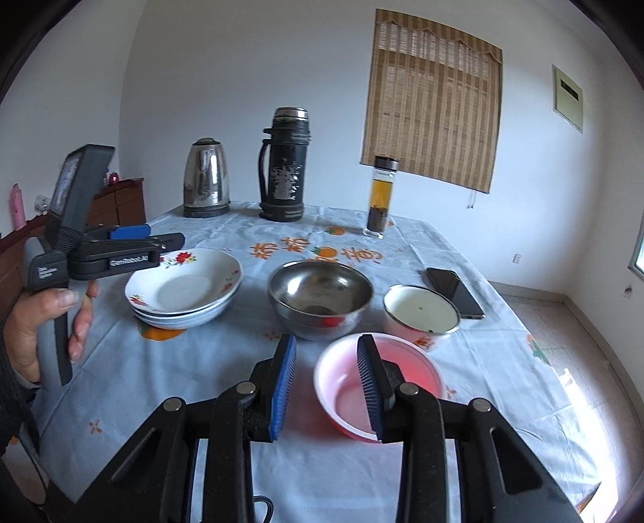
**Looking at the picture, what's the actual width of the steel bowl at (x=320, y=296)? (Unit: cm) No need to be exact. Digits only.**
12

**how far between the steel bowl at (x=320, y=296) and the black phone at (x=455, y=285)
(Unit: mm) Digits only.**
292

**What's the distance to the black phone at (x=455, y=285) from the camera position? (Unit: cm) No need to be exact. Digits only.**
44

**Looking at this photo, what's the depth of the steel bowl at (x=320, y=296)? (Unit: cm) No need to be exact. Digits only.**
33

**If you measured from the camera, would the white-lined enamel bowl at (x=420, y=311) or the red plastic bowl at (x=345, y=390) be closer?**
red plastic bowl

